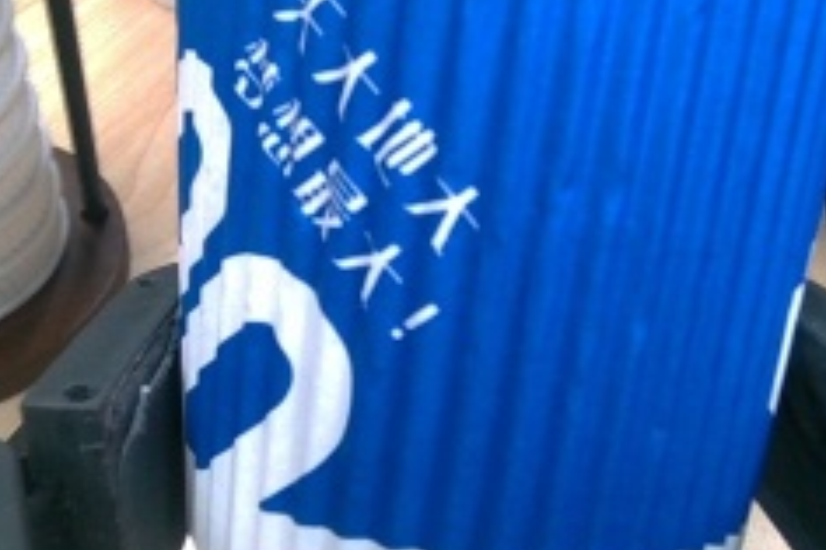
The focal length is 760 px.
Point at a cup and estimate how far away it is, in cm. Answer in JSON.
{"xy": [523, 36], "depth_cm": 4.8}
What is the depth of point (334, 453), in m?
0.061
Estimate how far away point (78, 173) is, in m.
0.229
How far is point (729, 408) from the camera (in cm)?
6.2
